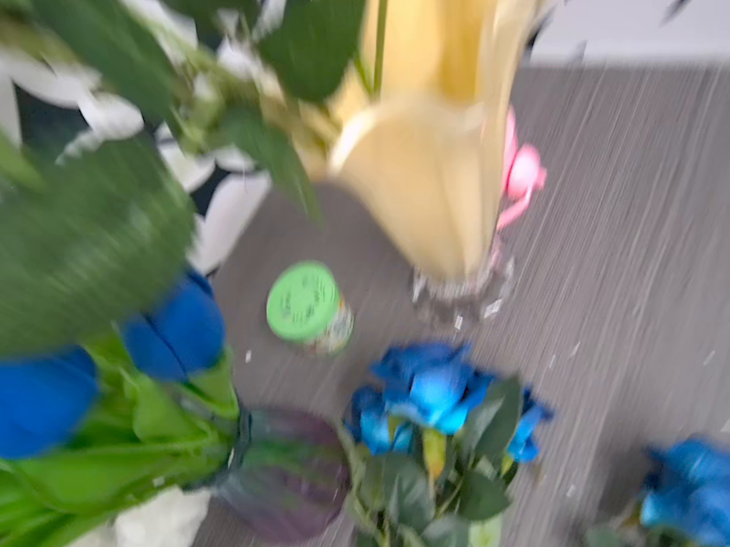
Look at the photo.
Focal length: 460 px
Query: Please work out how wide the green-lidded jar is. I need it in millimetres.
Result: about 67 millimeters
Query: Hey, which is nearer the camera, the purple vase or the green-lidded jar?
Result: the purple vase
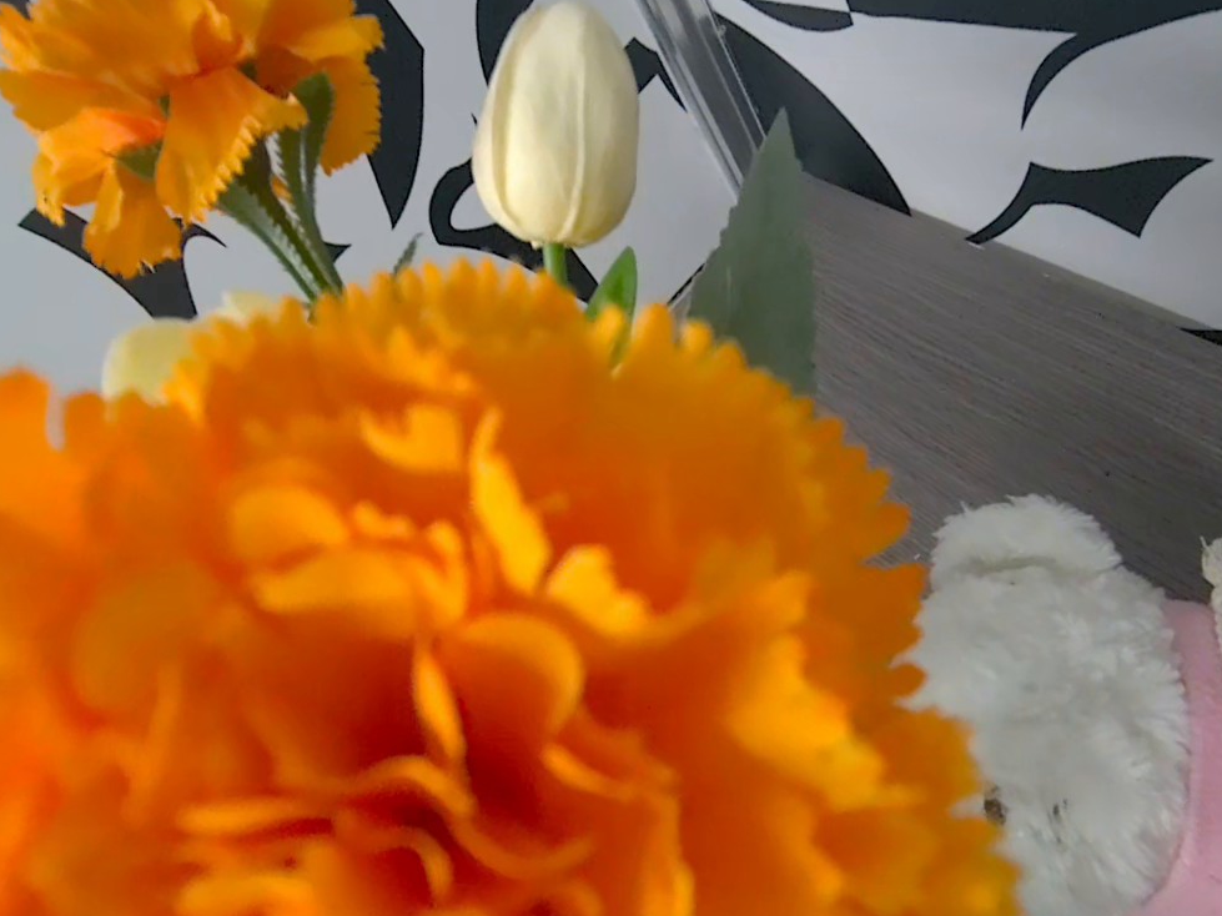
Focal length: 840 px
Query: Please work out how wide the cream tulip is. I need it in millimetres.
Result: about 33 millimeters
